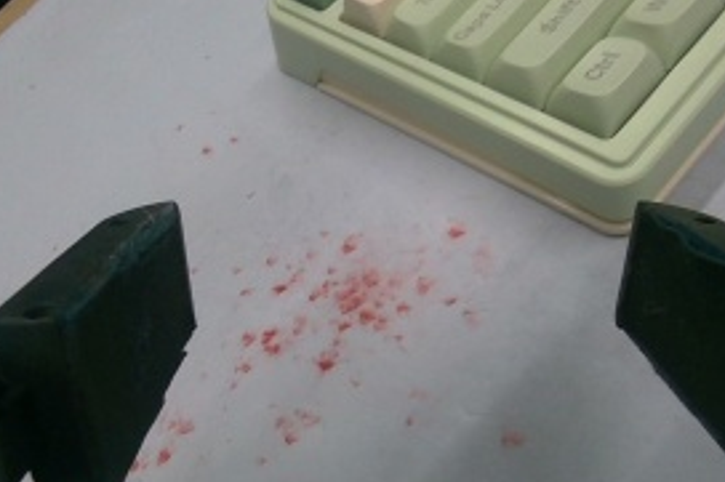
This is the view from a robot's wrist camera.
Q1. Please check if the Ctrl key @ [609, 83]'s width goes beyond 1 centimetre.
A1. yes

